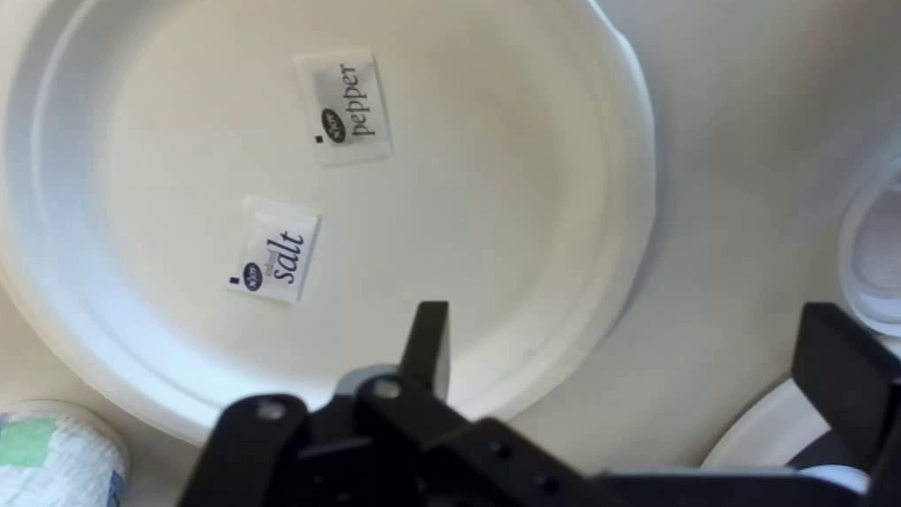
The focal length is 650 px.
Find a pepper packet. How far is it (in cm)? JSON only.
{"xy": [344, 106], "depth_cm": 22.4}
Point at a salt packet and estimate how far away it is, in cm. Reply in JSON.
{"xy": [279, 257], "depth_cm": 24.4}
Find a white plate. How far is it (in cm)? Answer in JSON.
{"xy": [477, 197], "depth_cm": 24.6}
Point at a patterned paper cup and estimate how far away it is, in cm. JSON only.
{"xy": [36, 488], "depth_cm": 21.8}
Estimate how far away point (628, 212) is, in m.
0.244
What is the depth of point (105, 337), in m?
0.233
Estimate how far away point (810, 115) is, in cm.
25.4
